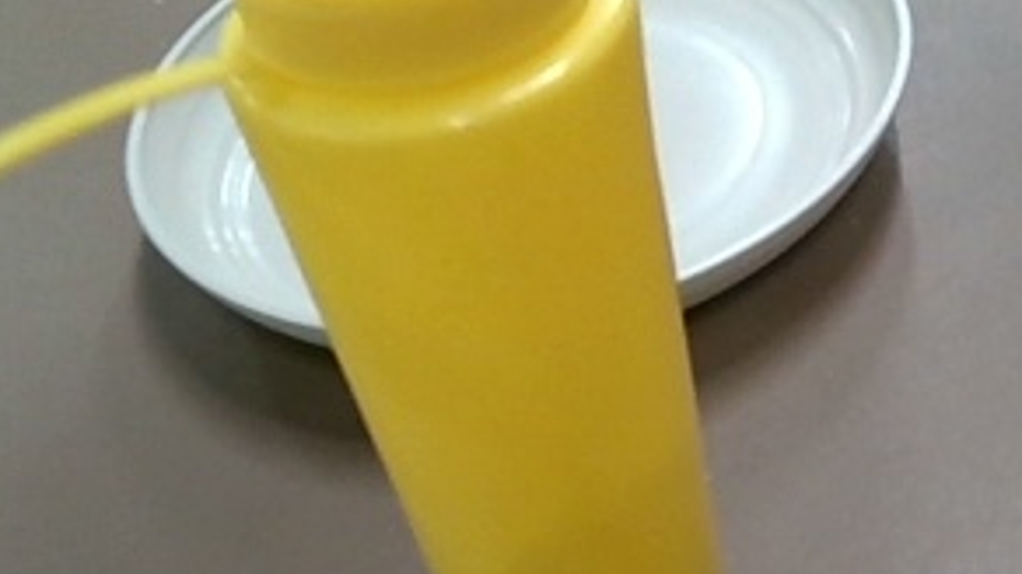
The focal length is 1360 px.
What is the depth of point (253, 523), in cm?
28.2
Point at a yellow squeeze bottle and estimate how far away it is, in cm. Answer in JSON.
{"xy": [432, 33], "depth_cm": 13.4}
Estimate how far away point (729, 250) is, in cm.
27.8
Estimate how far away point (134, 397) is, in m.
0.31
